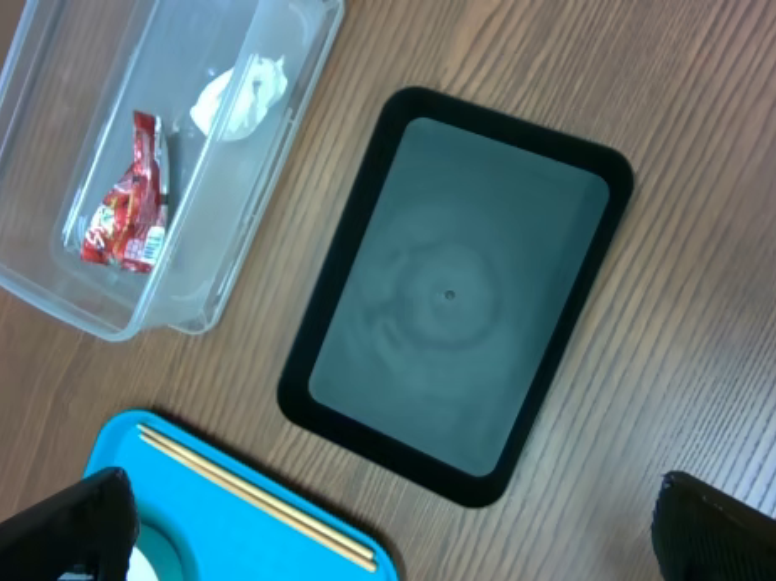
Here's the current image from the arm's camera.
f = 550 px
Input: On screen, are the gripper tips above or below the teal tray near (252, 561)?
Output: above
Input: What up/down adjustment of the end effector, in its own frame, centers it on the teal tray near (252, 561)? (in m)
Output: 0.331 m down
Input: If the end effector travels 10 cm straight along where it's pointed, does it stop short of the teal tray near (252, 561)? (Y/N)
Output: Y
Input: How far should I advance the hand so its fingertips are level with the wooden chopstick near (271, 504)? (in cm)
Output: 27.5 cm
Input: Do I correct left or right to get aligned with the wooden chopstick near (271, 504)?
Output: left
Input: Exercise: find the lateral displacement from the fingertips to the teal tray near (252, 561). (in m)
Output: 0.122 m to the left
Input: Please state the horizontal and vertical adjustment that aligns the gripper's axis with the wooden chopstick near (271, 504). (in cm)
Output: 10.4 cm to the left, 27.8 cm down
